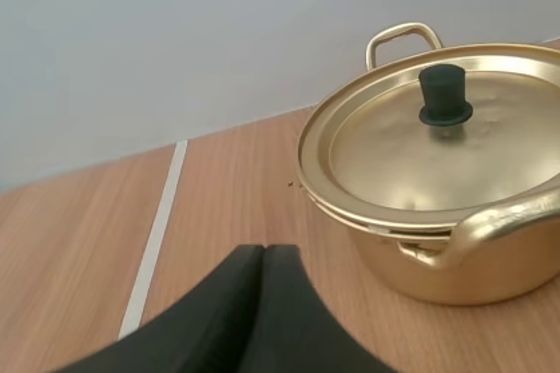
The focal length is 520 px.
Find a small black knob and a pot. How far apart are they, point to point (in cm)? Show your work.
Small black knob: pixel (441, 80), depth ≈ 25.8 cm
Pot: pixel (463, 161), depth ≈ 23.9 cm
Offset in the image plane ≈ 3.9 cm
Depth offset = 25.8 - 23.9 = 1.9 cm
Distance = √(offset in the image plane² + depth offset²) = √(3.9² + 1.9²) = 4.3 cm
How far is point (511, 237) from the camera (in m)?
0.186
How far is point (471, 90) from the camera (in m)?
0.293
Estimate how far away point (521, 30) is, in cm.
47.0
